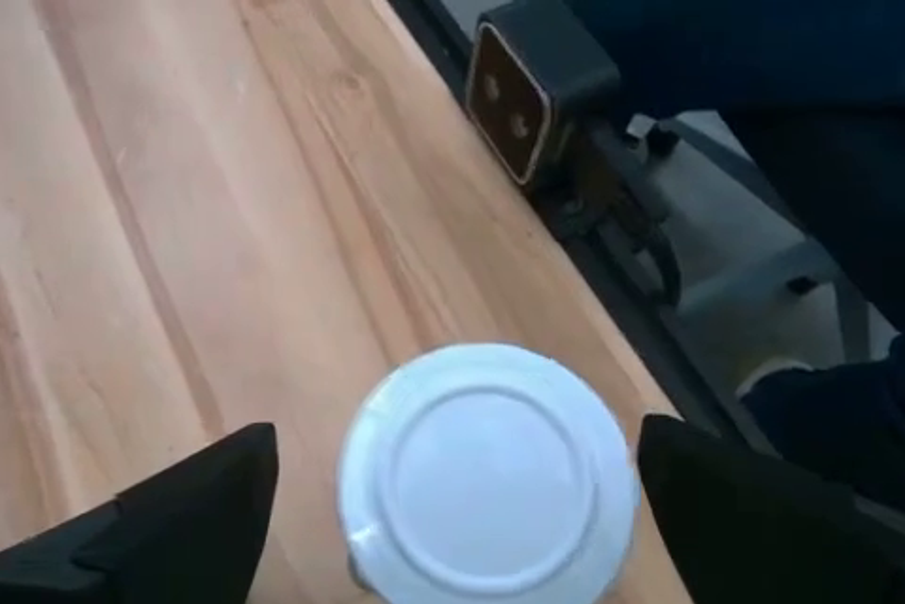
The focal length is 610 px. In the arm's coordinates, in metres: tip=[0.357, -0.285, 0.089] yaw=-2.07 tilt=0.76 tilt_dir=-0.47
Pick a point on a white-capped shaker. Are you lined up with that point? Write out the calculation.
White-capped shaker: pixel (485, 487)
Spot straight below the gripper: (461, 452)
Gap right in the picture: about 0.002 m
Gap up in the picture: about -0.009 m
Picture right, in the arm's axes = (cos(yaw), sin(yaw)) = (cos(-2.07), sin(-2.07)) = (-0.479, -0.878)
Picture up, in the arm's axes = (-sin(yaw), cos(yaw)) = (0.878, -0.479)
Move = gap right * picture right + gap up * picture up = 0.002 * (-0.479, -0.878) + (-0.009) * (0.878, -0.479) = (-0.009, 0.003) m
New position = tip + move = (0.357, -0.285) + (-0.009, 0.003) = (0.348, -0.282) m
Length of the move = sqrt((-0.009)^2 + 0.003^2) = 0.009 m
Lined up (within 0.02 m)? 0.009 < 0.02, so yes
